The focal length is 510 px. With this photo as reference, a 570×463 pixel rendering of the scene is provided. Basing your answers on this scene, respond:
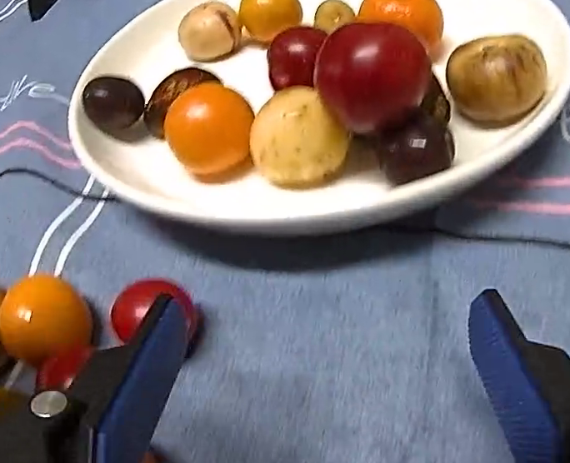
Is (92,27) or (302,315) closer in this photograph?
(302,315)

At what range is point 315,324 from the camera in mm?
171

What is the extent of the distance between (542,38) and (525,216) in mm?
102

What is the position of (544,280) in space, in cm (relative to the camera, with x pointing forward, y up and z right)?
(15.8, -1.8, 8.7)

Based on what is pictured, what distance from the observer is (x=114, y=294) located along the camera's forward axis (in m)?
0.198

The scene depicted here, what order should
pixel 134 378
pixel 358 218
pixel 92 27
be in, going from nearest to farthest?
pixel 134 378
pixel 358 218
pixel 92 27

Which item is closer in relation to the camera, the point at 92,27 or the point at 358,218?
the point at 358,218

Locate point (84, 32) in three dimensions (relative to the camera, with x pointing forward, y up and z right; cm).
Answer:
(37.5, 15.7, -16.8)

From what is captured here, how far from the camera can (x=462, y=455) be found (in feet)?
0.424

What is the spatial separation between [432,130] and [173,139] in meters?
0.104

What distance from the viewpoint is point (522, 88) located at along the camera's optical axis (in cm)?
18.3

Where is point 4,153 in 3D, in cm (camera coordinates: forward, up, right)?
(27.9, 4.2, -17.3)

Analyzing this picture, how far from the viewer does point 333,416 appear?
148mm

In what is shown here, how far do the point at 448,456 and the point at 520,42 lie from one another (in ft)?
0.531

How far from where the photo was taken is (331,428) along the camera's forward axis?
0.145 metres

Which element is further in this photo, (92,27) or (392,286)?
(92,27)

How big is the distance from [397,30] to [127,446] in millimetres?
149

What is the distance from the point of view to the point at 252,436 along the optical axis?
0.149 metres

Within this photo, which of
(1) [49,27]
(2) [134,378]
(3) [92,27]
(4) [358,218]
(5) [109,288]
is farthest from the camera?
(1) [49,27]

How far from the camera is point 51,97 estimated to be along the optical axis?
302 millimetres

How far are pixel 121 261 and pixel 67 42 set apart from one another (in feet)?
0.828

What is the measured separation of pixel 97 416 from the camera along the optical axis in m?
0.078

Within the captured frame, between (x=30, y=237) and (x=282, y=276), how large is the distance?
128 millimetres
